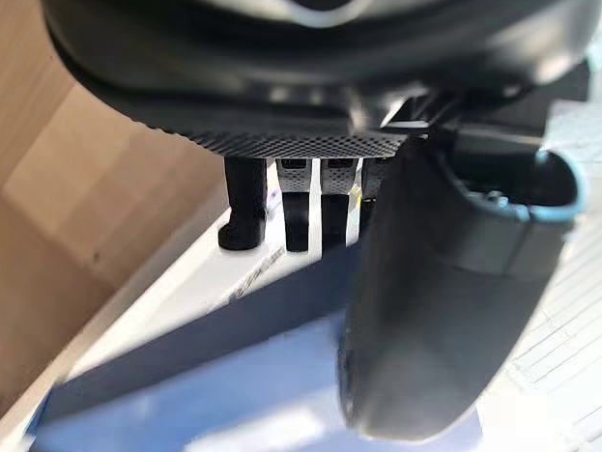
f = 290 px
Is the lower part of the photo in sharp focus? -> No, the lower part of the photo is blurry.
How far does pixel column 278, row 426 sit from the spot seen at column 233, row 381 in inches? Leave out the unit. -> 1.8
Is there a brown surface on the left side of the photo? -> Yes, there is
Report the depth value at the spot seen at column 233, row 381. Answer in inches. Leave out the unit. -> 5.3
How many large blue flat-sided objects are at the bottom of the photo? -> One
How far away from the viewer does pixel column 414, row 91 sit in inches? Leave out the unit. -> 1.8
